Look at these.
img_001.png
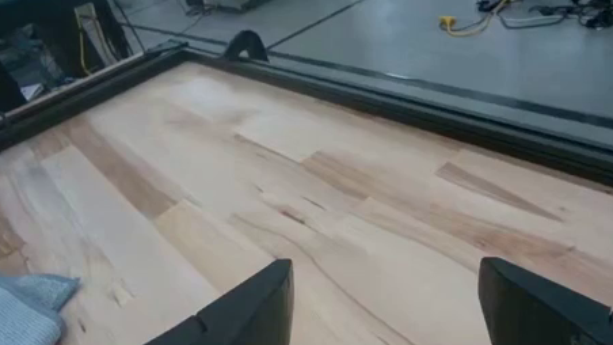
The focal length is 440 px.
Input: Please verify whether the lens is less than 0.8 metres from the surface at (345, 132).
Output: Yes
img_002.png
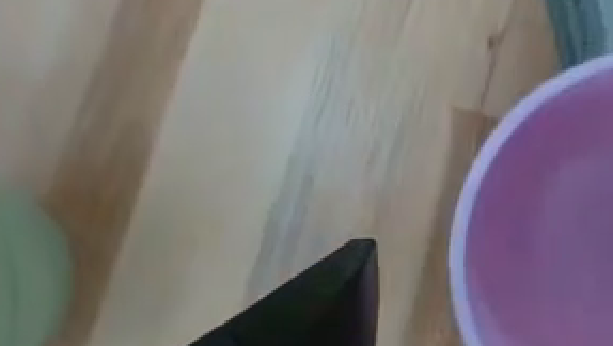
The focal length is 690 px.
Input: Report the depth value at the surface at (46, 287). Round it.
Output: Approximately 0.22 metres
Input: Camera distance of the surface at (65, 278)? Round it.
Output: Approximately 0.24 metres
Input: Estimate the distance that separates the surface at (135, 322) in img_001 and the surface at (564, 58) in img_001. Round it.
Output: Approximately 2.44 metres
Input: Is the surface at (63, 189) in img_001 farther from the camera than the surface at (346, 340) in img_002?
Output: Yes
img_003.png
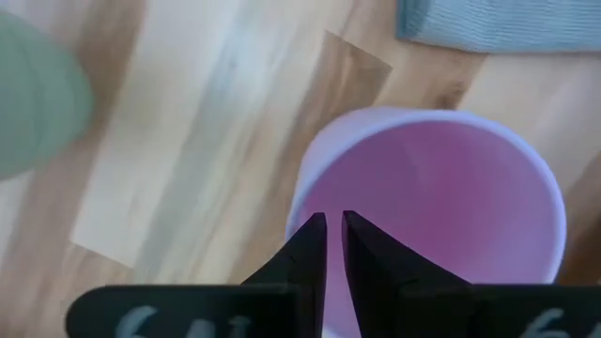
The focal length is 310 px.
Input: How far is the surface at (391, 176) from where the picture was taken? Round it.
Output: Approximately 0.17 metres
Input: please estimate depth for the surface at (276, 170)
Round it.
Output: Approximately 0.18 metres
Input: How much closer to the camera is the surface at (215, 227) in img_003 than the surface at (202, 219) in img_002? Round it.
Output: 0.05 metres
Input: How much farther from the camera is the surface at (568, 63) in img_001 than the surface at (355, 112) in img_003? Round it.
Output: 1.95 metres
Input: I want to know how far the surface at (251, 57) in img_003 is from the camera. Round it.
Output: Approximately 0.17 metres
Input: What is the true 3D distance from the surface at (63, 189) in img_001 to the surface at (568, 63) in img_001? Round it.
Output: Approximately 2.33 metres
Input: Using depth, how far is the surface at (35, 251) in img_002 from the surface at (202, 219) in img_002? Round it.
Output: Approximately 0.05 metres
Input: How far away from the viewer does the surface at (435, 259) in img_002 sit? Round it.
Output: Approximately 0.23 metres
